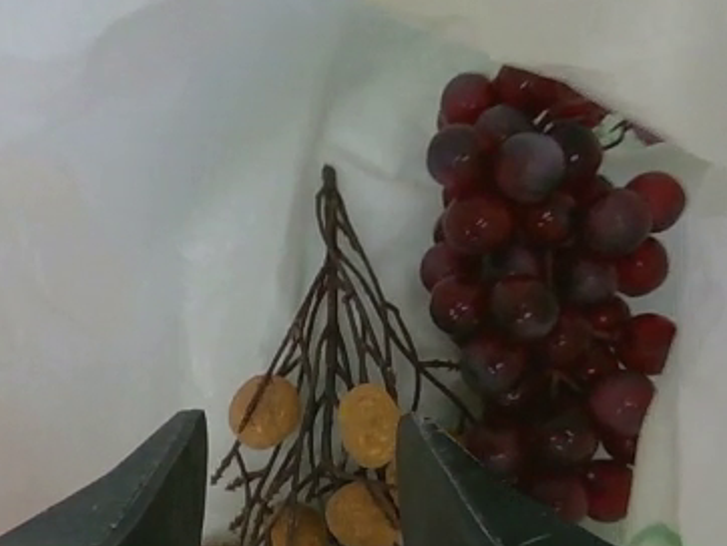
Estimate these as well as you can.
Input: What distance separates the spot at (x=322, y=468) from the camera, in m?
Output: about 0.253 m
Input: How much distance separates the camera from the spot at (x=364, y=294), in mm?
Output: about 286 mm
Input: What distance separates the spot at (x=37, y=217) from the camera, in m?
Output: about 0.285 m
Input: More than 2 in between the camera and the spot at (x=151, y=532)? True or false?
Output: true
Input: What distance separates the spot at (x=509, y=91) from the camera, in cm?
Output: about 25.7 cm
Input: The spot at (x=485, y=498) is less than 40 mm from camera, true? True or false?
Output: false
